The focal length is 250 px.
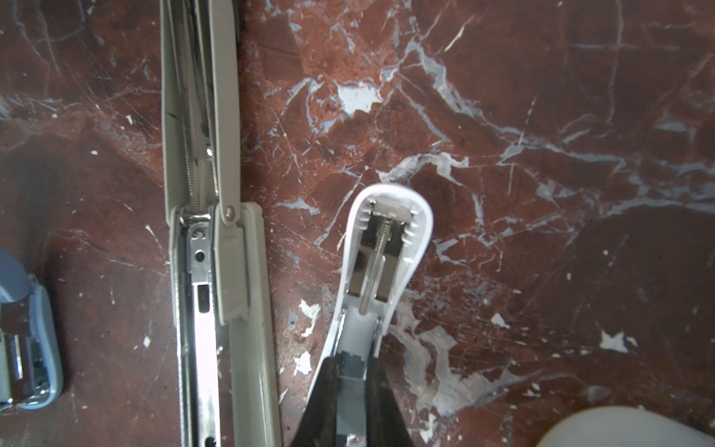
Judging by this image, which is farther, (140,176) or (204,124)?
(140,176)

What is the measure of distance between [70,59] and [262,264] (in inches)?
5.90

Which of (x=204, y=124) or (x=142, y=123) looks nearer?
(x=204, y=124)

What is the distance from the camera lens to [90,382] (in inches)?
5.27

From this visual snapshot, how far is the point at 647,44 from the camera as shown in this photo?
113 millimetres

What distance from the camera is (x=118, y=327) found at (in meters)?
0.13

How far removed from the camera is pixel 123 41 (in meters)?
0.13

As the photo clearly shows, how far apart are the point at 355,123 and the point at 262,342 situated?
0.11 m

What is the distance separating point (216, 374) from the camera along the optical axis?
9.9cm

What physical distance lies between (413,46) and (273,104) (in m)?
0.07

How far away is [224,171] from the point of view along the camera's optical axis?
4.03 inches

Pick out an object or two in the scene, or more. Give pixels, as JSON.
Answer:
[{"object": "small white stapler", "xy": [386, 248]}]

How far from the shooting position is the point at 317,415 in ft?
0.22

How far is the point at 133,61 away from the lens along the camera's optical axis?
0.437 feet

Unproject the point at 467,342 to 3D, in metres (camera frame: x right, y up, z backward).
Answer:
(0.056, -0.051, -0.118)

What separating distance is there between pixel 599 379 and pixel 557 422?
27 mm

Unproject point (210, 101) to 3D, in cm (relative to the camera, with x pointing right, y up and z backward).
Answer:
(-5.7, 4.8, -10.4)
